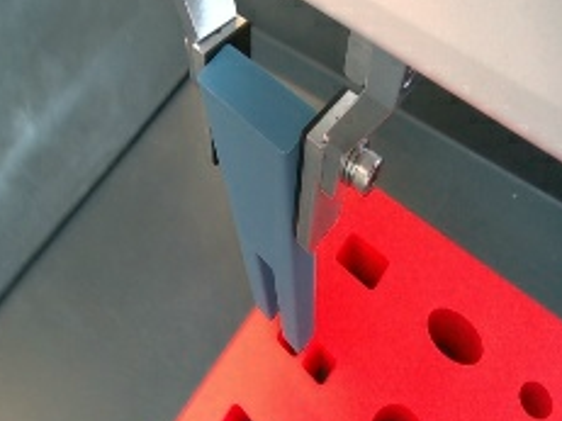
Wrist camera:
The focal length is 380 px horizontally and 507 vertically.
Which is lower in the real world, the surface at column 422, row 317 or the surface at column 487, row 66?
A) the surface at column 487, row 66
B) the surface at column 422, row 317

B

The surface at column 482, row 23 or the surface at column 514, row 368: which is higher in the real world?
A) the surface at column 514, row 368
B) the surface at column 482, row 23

B

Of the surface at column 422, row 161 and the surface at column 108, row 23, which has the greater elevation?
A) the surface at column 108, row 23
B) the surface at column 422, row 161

A

